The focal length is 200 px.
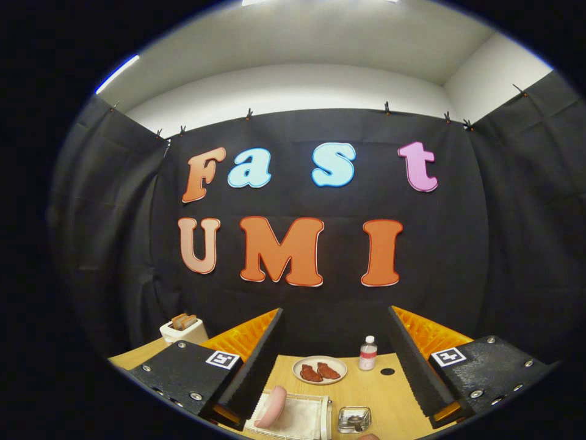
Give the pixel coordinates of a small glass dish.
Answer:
(355, 419)

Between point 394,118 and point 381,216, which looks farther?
point 394,118

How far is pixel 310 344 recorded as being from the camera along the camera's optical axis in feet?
2.15

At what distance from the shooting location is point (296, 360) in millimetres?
577

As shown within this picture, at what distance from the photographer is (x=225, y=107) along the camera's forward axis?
3.942 ft

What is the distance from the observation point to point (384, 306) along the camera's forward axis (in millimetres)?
620

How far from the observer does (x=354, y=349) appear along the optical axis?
0.61 meters

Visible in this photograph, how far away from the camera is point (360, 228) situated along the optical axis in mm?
697

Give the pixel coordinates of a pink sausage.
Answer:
(270, 407)

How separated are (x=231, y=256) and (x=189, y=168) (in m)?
0.60

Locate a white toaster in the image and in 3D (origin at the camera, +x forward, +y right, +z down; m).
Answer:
(187, 334), at (0.513, -0.400, 0.436)

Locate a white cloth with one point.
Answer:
(302,419)

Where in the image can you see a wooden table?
(378, 390)

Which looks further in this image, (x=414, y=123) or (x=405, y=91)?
(x=405, y=91)

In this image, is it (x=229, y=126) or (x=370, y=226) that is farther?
(x=229, y=126)

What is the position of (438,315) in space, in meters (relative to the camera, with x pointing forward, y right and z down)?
(0.548, 0.554, 0.438)

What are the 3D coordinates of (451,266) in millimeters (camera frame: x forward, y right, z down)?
(579, 607, 209)

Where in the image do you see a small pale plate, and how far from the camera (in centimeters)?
(320, 369), 49.4 centimeters

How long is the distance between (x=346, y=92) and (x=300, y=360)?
1713 millimetres

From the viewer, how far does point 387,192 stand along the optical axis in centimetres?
70.3

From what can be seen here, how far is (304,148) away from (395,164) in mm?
398

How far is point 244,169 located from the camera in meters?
0.87

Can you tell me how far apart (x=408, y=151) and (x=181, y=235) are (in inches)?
44.87
